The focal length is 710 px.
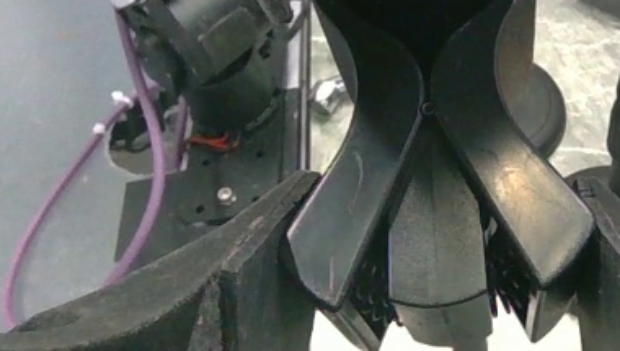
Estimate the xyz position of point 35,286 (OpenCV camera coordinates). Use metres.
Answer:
(-0.178, 0.072, 0.536)

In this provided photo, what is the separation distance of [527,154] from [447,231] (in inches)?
0.72

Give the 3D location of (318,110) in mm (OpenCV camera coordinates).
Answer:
(8, -51, 557)

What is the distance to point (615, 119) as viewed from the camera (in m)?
0.33

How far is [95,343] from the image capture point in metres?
0.07

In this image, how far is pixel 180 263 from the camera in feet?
0.34

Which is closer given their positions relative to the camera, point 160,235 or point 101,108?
point 160,235

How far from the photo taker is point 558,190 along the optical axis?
4.30 inches

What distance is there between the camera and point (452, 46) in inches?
4.98

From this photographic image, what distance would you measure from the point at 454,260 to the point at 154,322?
2.01 inches

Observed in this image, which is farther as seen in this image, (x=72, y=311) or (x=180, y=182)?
(x=180, y=182)

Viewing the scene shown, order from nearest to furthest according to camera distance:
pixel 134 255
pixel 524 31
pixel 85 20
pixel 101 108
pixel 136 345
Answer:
pixel 136 345, pixel 524 31, pixel 134 255, pixel 101 108, pixel 85 20

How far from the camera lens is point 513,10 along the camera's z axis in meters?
0.13

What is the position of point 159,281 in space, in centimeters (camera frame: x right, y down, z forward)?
(-1.8, 1.3, 9.8)

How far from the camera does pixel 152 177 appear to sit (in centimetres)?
56.0

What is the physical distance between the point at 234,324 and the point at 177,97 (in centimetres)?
46.3

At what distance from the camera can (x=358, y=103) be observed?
0.416 feet

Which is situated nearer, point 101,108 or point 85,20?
point 101,108

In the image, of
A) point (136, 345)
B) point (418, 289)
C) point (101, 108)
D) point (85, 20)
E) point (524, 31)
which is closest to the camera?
point (136, 345)

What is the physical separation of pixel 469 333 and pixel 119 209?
18.13 inches

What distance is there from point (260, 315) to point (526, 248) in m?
0.04

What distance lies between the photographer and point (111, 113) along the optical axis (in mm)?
602
